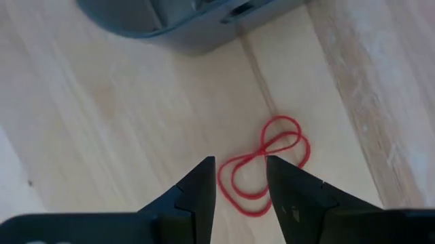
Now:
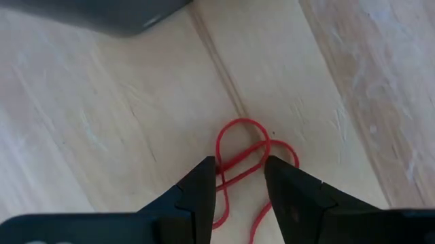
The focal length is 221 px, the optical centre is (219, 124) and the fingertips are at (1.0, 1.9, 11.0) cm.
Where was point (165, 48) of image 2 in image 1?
[221, 65]
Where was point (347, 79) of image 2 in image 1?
[348, 92]
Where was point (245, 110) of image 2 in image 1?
[276, 113]
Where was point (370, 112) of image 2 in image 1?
[363, 116]
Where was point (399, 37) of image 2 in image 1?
[385, 65]
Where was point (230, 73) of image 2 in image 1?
[268, 86]
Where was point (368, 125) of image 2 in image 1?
[361, 125]
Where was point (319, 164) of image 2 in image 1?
[326, 151]
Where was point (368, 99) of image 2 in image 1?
[362, 107]
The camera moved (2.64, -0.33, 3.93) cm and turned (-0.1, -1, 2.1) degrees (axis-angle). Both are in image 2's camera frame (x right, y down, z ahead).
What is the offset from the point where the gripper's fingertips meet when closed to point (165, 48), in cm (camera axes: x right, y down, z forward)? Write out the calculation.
Same point in image 1: (221, 65)
Lens distortion: small
Without the rotation = (221, 65) rotated by (0.1, 1, -2.1) degrees = (223, 64)
Shift in x = 223 - 165 = 58 px
Pixels from centre = 223 - 219 = 4 px
Depth = (focal length * move right - pixels from centre * move ahead) / shift = (221 * 2.64 - 4 * 3.93) / 58 = (583.44 - 15.72) / 58 = 567.72 / 58 = 9.8 cm
Right of the camera = (x - centre x) * depth / focal length = (165 - 219) * 9.8 / 221 = -2.4 cm
Down from the camera = (y - centre y) * depth / focal length = (48 - 124) * 9.8 / 221 = -3.4 cm
From the fingertips = (right, down, depth) - fingertips = (-2.4, -3.4, 9.8) - (1.0, 1.9, 11.0) = (-3.4, -5.3, -1.2) cm
Between the fingers? no
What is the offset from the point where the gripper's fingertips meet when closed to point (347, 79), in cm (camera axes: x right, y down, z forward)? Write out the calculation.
Same point in image 1: (348, 92)
Lens distortion: small
Without the rotation = (348, 92) rotated by (0.1, 1, -2.1) degrees = (352, 86)
Shift in y = 86 - 79 = 7 px, too small to triangulate
Depth ~ 9.5 cm
Right of the camera = (x - centre x) * depth / focal length = (347 - 219) * 9.5 / 221 = 5.5 cm
Down from the camera = (y - centre y) * depth / focal length = (79 - 124) * 9.5 / 221 = -1.9 cm
From the fingertips = (right, down, depth) - fingertips = (5.5, -1.9, 9.5) - (1.0, 1.9, 11.0) = (4.5, -3.8, -1.5) cm
Between the fingers? no
